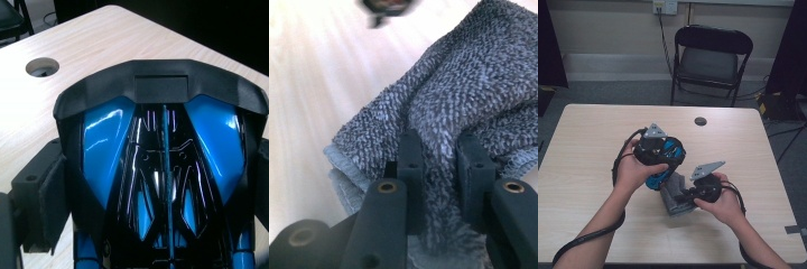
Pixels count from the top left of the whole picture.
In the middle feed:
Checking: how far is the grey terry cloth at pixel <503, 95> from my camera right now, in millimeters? About 89 millimeters
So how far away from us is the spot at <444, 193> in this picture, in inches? About 3.3 inches
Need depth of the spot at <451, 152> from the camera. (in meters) About 0.087 meters
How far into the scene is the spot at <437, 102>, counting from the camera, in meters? About 0.094 meters
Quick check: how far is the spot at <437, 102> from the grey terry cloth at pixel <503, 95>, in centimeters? About 2.5 centimeters
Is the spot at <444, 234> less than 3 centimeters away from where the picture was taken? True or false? False
